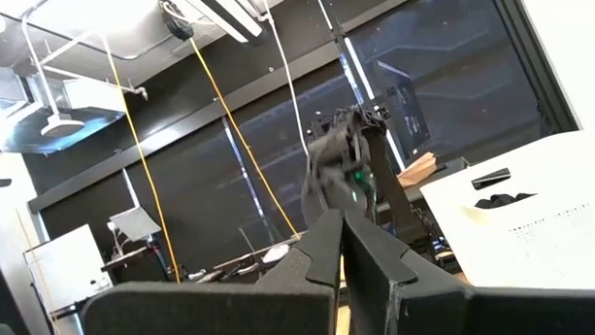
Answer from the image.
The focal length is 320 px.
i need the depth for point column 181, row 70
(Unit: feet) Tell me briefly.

Close to 11.0 ft.

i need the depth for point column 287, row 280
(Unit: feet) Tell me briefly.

Close to 0.2 ft.

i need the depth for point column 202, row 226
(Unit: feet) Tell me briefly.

Close to 10.8 ft.

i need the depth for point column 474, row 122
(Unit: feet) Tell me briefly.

Close to 9.1 ft.

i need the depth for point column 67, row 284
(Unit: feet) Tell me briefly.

Close to 10.9 ft.

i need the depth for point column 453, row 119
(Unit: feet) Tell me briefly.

Close to 9.2 ft.

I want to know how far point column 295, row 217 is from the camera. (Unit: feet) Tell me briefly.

Point column 295, row 217 sits about 10.2 ft away.

